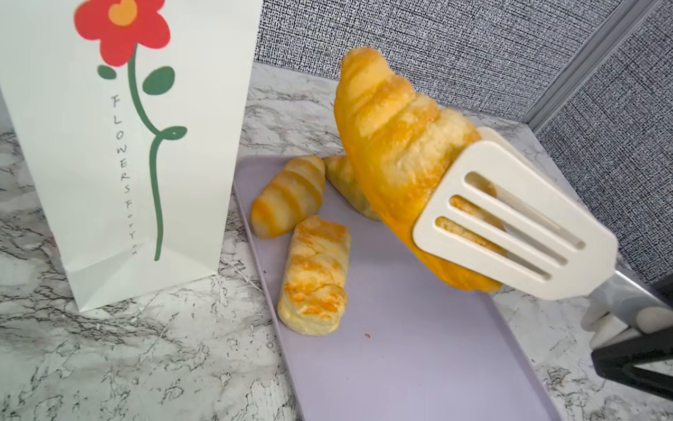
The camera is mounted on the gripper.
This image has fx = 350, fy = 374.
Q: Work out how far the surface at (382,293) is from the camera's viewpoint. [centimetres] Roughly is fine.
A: About 38 centimetres.
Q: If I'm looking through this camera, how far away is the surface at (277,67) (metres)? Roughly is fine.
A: About 0.58 metres.
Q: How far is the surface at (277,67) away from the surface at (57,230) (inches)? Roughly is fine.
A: About 18 inches.
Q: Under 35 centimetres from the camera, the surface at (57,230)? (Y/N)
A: Y.
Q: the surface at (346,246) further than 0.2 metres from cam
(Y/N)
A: Y.
